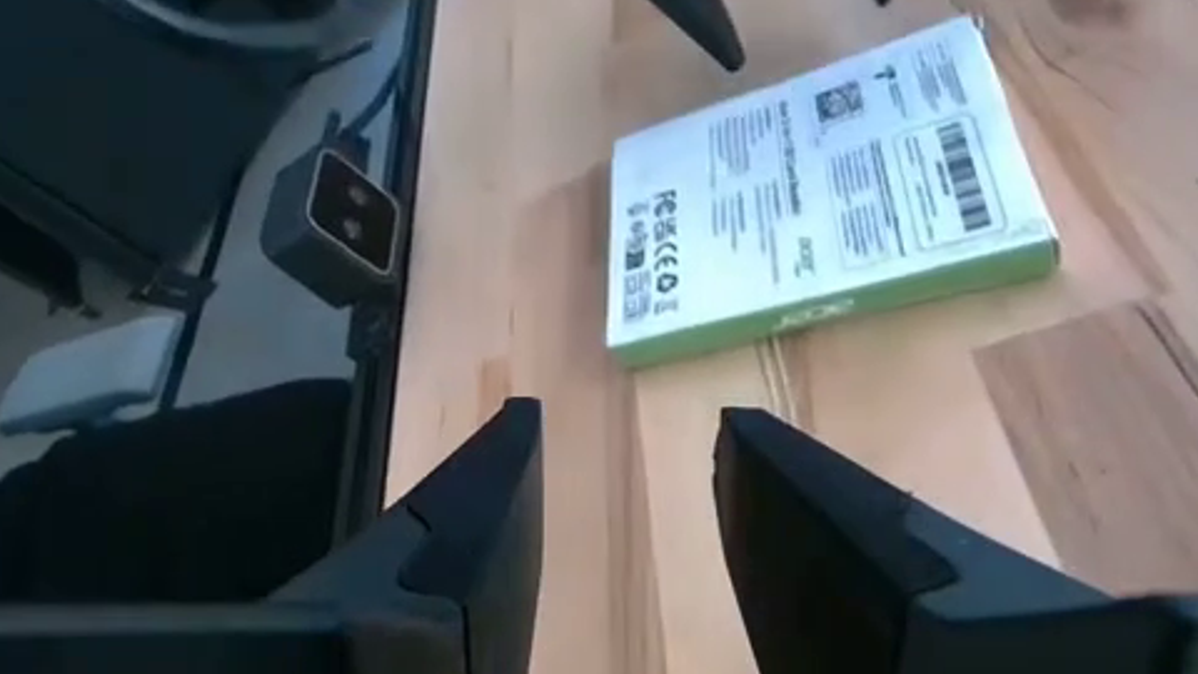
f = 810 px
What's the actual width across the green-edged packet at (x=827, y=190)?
Just about 11.6 cm.
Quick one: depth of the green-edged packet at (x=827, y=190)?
22.6 cm from the camera.
